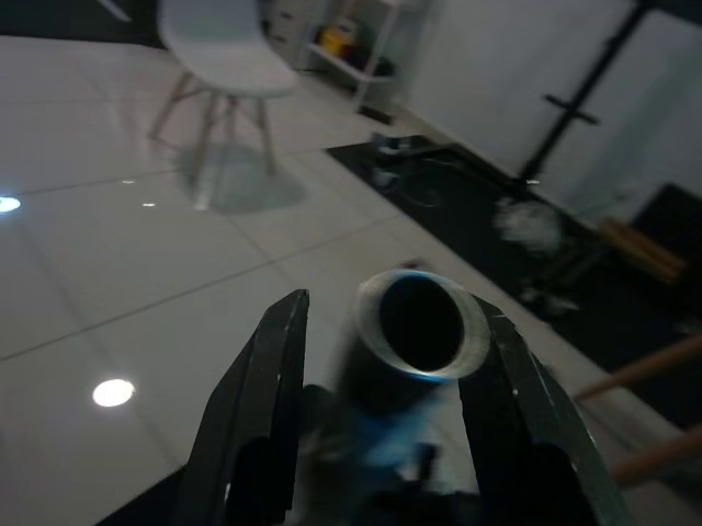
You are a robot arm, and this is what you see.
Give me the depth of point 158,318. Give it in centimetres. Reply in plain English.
Point 158,318 appears at a camera distance of 108.1 centimetres.
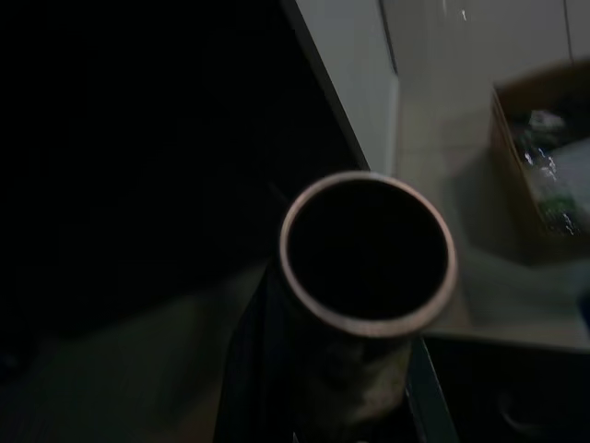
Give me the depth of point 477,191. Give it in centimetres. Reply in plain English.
Point 477,191 appears at a camera distance of 79.6 centimetres.
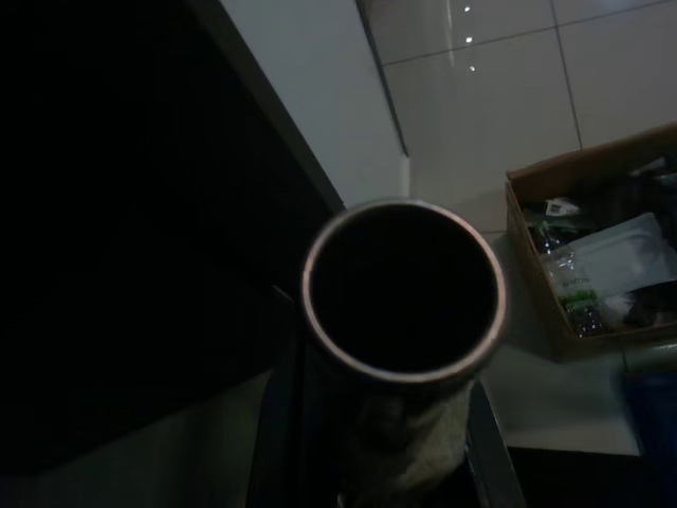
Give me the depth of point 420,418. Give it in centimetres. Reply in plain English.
Point 420,418 appears at a camera distance of 6.3 centimetres.
